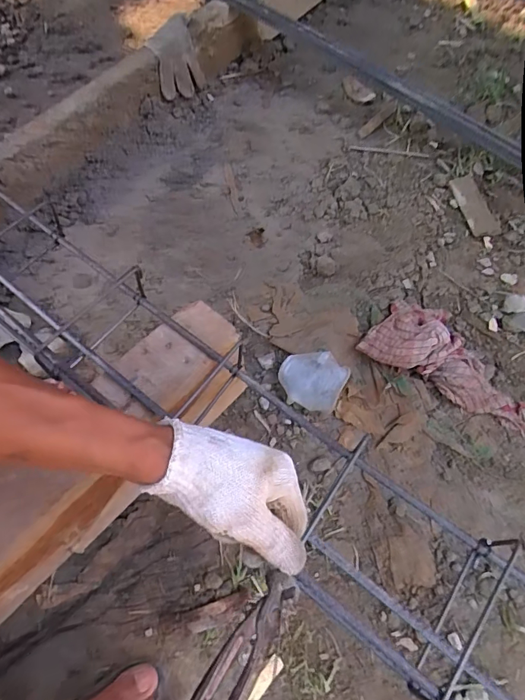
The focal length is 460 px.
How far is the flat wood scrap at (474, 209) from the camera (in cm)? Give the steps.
Edge pixels: (460, 177), (490, 236)
Real span ≈ 12.3 cm
Span in pixels = sqrt((490 - 460)^2 + (236 - 177)^2) = 66 px
Depth = focal length * real span / span in pixels = 460 * 12.3 / 66 = 85.7 cm
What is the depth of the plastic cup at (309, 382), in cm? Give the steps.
Edge pixels: (277, 375), (350, 375)
Real span ≈ 10.2 cm
Span in pixels = 350 - 277 = 73 px
Depth = focal length * real span / span in pixels = 460 * 10.2 / 73 = 64.3 cm
